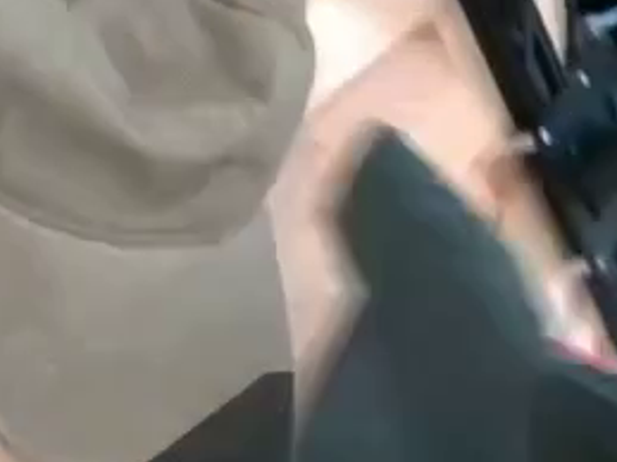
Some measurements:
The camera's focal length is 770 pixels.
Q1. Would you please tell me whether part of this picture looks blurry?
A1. Yes, part of the picture looks blurry.

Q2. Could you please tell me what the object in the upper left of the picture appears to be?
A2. A piece of soft fabric, possibly a hat

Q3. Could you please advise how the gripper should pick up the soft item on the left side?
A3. Gently pinch a fold or edge of the material and lift it slowly so that it doesn't slip or snag.

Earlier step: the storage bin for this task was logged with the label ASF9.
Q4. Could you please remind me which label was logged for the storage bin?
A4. The storage bin was logged with the label ASF9.

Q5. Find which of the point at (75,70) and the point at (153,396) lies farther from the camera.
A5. The point at (153,396).

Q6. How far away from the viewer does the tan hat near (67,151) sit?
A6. 8.7 inches.

